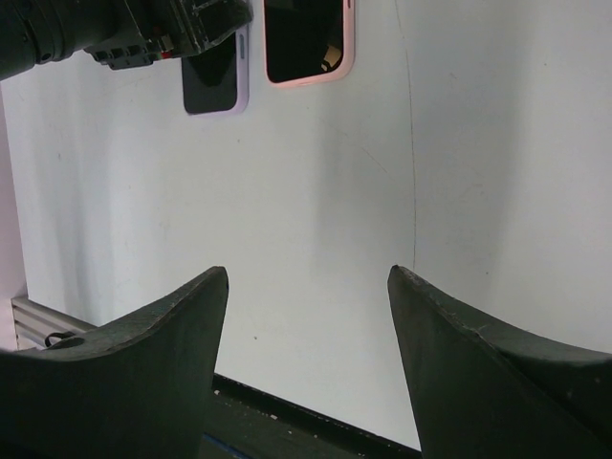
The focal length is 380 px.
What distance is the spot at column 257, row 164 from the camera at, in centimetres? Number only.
32.9
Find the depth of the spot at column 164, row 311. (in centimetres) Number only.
9.6
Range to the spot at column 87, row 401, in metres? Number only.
0.057
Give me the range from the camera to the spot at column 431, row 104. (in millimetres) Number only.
240
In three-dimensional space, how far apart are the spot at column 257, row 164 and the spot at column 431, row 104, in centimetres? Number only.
15.4
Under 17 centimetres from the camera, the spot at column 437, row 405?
yes
